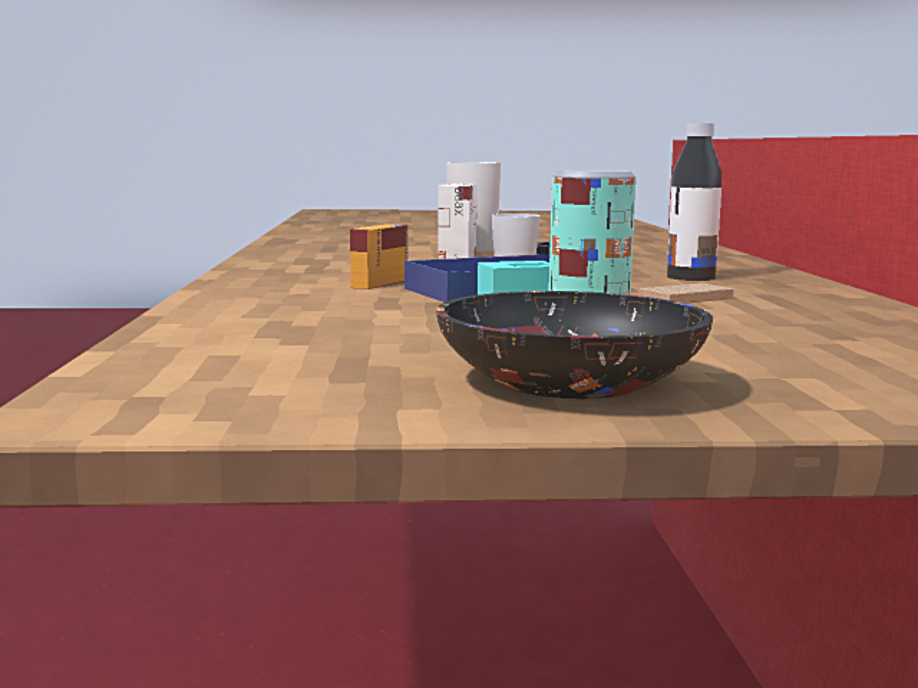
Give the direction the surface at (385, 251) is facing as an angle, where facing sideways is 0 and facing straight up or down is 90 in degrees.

approximately 0°

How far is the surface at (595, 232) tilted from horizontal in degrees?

approximately 90°

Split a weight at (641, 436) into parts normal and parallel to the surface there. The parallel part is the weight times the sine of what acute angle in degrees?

approximately 1°

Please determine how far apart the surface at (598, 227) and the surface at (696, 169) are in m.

approximately 0.326 m

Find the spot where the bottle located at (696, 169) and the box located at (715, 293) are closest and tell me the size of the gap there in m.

approximately 0.088 m

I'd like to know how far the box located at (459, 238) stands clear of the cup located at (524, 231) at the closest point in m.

approximately 0.023 m

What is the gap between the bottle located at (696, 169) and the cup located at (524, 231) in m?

approximately 0.190 m

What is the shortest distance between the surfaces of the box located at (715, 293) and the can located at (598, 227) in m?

approximately 0.092 m

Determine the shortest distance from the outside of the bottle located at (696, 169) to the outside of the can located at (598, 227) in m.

approximately 0.260 m

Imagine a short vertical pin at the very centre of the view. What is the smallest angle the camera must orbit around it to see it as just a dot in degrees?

approximately 78°

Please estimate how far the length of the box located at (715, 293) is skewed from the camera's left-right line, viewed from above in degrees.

approximately 31°

